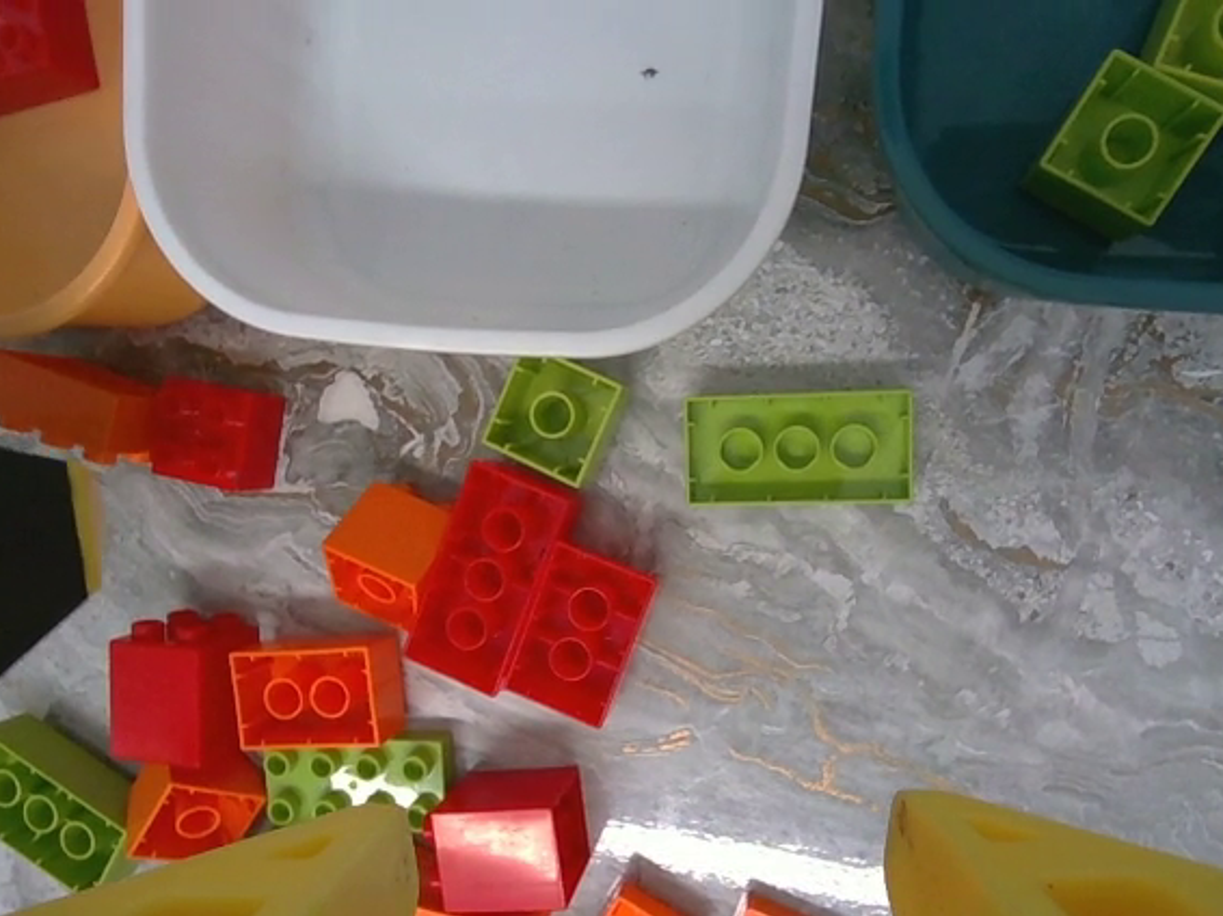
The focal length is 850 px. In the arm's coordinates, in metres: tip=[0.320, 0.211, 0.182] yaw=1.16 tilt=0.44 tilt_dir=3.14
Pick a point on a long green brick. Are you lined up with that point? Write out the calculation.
Long green brick: pixel (800, 448)
Spot straight below the gripper: (745, 612)
Gap right in the picture ≈ 0.017 m
Gap up in the picture ≈ 0.050 m
Picture right, in the arm's axes = (cos(yaw), sin(yaw)) = (cos(1.16), sin(1.16)) = (0.399, 0.917)
Picture up, in the arm's axes = (-sin(yaw), cos(yaw)) = (-0.917, 0.399)
Move = gap right × picture right + gap up × picture up = 0.017 × (0.399, 0.917) + 0.050 × (-0.917, 0.399) = (-0.039, 0.036) m
Goal = tip + move = (0.320, 0.211) + (-0.039, 0.036) = (0.281, 0.247) m
Length of the move = √((-0.039)² + 0.036²) = 0.053 m
Lined up (within 0.02 m)? 0.053 ≥ 0.02, so no
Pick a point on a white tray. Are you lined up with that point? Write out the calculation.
White tray: pixel (465, 303)
Spot straight below the gripper: (745, 612)
Gap right in the picture ≈ -0.084 m
Gap up in the picture ≈ 0.097 m
Picture right, in the arm's axes = (cos(yaw), sin(yaw)) = (cos(1.16), sin(1.16)) = (0.399, 0.917)
Picture up, in the arm's axes = (-sin(yaw), cos(yaw)) = (-0.917, 0.399)
Move = gap right × picture right + gap up × picture up = -0.084 × (0.399, 0.917) + 0.097 × (-0.917, 0.399) = (-0.122, -0.038) m
Goal = tip + move = (0.320, 0.211) + (-0.122, -0.038) = (0.198, 0.173) m
Length of the move = √((-0.122)² + (-0.038)²) = 0.128 m
Lined up (within 0.02 m)? 0.128 ≥ 0.02, so no
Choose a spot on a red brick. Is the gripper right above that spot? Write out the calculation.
Red brick: pixel (11, 55)
Spot straight below the gripper: (745, 612)
Gap right in the picture ≈ -0.220 m
Gap up in the picture ≈ 0.175 m
Picture right, in the arm's axes = (cos(yaw), sin(yaw)) = (cos(1.16), sin(1.16)) = (0.399, 0.917)
Picture up, in the arm's axes = (-sin(yaw), cos(yaw)) = (-0.917, 0.399)
Move = gap right × picture right + gap up × picture up = -0.220 × (0.399, 0.917) + 0.175 × (-0.917, 0.399) = (-0.248, -0.132) m
Goal = tip + move = (0.320, 0.211) + (-0.248, -0.132) = (0.072, 0.079) m
Length of the move = √((-0.248)² + (-0.132)²) = 0.281 m
Lined up (within 0.02 m)? 0.281 ≥ 0.02, so no
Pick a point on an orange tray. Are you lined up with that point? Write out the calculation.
Orange tray: pixel (33, 238)
Spot straight below the gripper: (745, 612)
Gap right in the picture ≈ -0.238 m
Gap up in the picture ≈ 0.126 m
Picture right, in the arm's axes = (cos(yaw), sin(yaw)) = (cos(1.16), sin(1.16)) = (0.399, 0.917)
Picture up, in the arm's axes = (-sin(yaw), cos(yaw)) = (-0.917, 0.399)
Move = gap right × picture right + gap up × picture up = -0.238 × (0.399, 0.917) + 0.126 × (-0.917, 0.399) = (-0.211, -0.168) m
Goal = tip + move = (0.320, 0.211) + (-0.211, -0.168) = (0.109, 0.043) m
Length of the move = √((-0.211)² + (-0.168)²) = 0.270 m
Lined up (within 0.02 m)? 0.270 ≥ 0.02, so no
